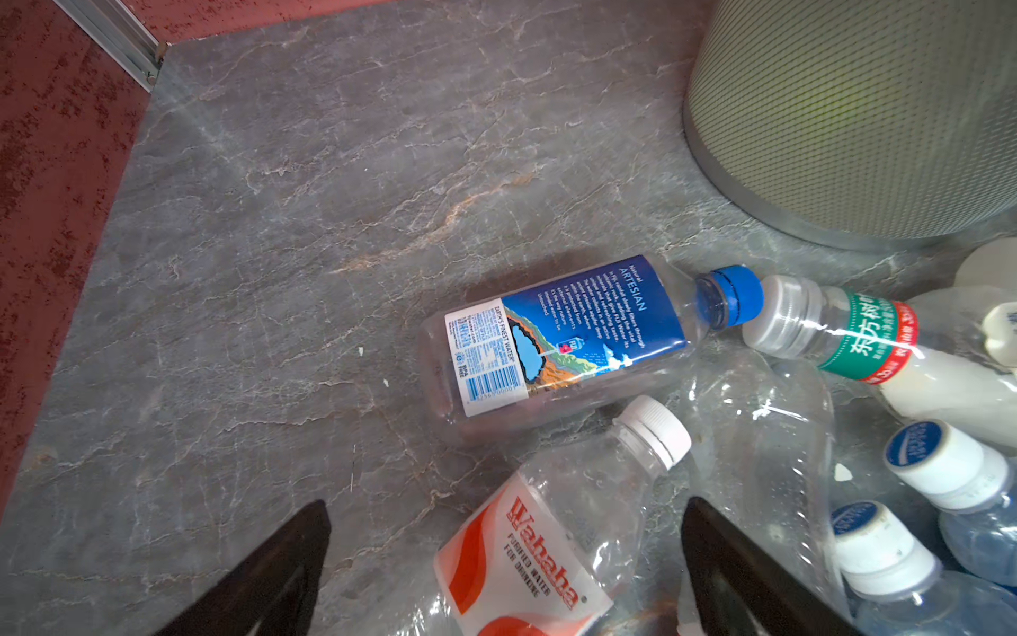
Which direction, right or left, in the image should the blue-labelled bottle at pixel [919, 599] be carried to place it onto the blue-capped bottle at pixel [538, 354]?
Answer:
left
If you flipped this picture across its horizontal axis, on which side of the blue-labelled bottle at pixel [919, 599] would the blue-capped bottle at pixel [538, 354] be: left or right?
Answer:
left
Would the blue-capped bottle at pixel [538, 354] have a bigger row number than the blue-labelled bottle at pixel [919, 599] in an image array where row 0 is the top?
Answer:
no
